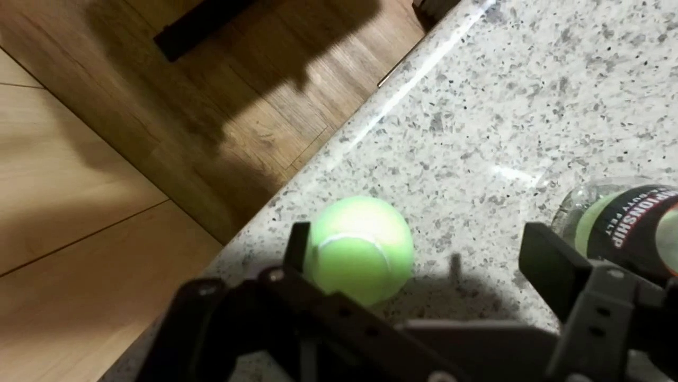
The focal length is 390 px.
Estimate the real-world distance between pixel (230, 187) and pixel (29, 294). Roughly 66.6 cm.
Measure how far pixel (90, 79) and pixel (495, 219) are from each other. Roughly 119.6 cm.
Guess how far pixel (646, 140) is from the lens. Roughly 27.3 cm.
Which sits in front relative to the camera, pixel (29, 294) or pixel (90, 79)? Pixel (29, 294).
